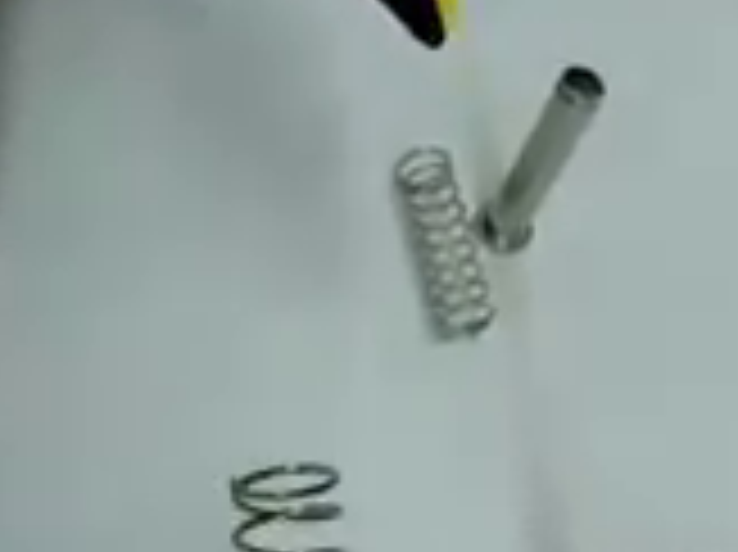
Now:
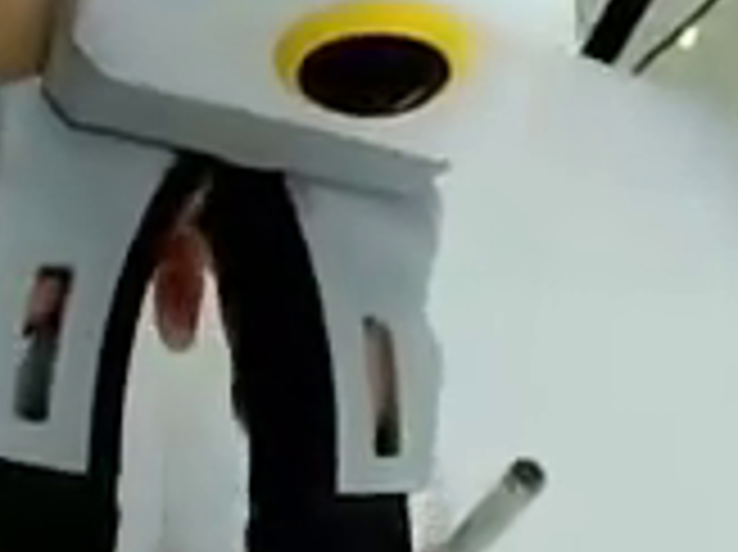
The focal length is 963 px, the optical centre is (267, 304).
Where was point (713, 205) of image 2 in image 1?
out of view
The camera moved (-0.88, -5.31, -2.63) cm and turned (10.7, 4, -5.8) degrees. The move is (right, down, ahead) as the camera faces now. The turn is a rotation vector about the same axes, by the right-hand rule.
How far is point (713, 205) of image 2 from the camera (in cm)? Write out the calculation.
In image 1: out of view, so can't triangulate
Depth ≈ 50.7 cm
